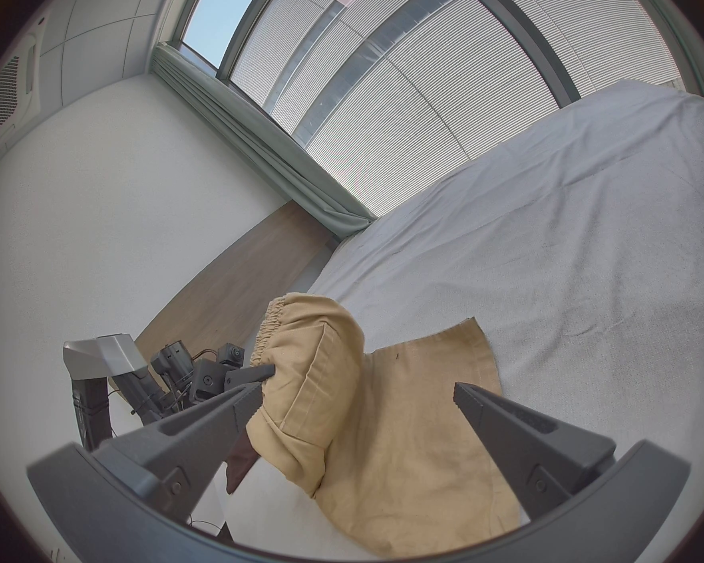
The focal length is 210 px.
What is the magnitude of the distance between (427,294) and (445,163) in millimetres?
973

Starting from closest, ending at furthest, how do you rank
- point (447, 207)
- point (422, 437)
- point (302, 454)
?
point (302, 454) → point (422, 437) → point (447, 207)

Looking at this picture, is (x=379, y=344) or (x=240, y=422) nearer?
(x=240, y=422)

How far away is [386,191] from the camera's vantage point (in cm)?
119.5

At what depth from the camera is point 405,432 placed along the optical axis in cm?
19.8

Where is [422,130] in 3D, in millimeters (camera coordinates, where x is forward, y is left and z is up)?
(915, -368, 800)

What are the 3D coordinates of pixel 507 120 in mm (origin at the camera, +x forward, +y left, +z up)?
(707, -770, 806)

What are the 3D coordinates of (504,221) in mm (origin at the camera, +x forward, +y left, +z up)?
(346, -305, 122)

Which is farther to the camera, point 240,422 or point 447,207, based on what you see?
point 447,207

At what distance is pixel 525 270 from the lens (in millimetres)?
240

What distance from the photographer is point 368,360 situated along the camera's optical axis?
32.7cm

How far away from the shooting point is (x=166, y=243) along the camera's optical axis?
2.720 feet

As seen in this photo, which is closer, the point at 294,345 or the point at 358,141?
the point at 294,345

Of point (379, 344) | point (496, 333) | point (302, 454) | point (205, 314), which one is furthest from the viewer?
point (205, 314)

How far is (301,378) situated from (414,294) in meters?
0.295

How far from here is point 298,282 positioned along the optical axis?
1199 millimetres

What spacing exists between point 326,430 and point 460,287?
0.291 meters

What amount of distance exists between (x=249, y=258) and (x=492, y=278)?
1113 mm

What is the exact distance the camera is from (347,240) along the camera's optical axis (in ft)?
4.511

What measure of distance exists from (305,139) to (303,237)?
2.112 feet

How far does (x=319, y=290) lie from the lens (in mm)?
960

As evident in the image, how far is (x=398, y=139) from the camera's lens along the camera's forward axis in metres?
0.988

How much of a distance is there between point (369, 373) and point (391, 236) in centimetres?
58.7
